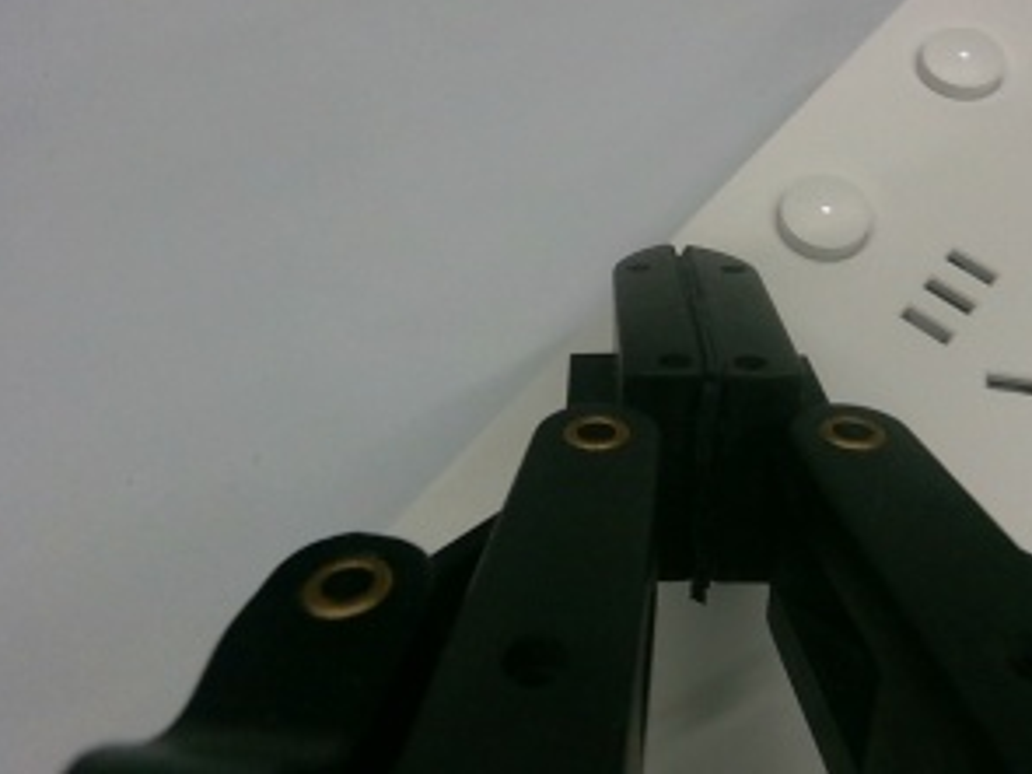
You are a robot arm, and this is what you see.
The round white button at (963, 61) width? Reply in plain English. The round white button at (963, 61) is approximately 1.5 cm in width.
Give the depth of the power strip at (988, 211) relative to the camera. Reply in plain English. The camera is separated from the power strip at (988, 211) by 12.1 cm.
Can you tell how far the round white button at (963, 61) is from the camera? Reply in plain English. The depth of the round white button at (963, 61) is 13.3 cm.
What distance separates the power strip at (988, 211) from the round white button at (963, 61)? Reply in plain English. In the real scene, the power strip at (988, 211) and the round white button at (963, 61) are separated by 3.1 cm, point to point.
